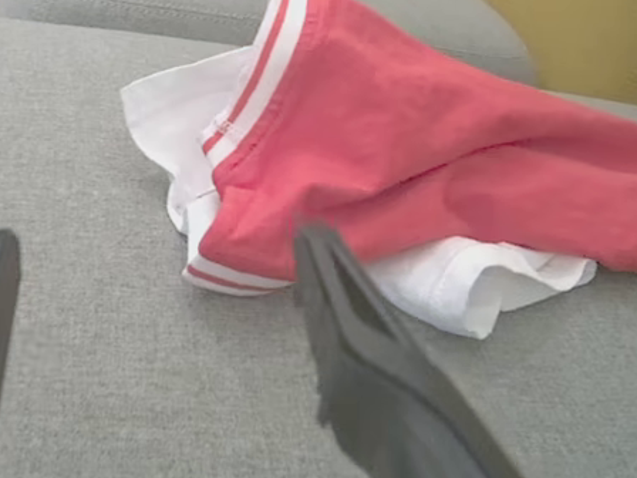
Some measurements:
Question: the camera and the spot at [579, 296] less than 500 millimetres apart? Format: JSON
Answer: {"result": true}

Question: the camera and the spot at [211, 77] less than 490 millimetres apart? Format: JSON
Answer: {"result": true}

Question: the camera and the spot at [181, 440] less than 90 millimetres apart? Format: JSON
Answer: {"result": false}

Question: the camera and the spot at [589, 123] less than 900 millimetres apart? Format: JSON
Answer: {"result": true}

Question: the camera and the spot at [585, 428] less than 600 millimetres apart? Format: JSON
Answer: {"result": true}

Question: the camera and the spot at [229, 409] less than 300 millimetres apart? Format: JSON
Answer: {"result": true}

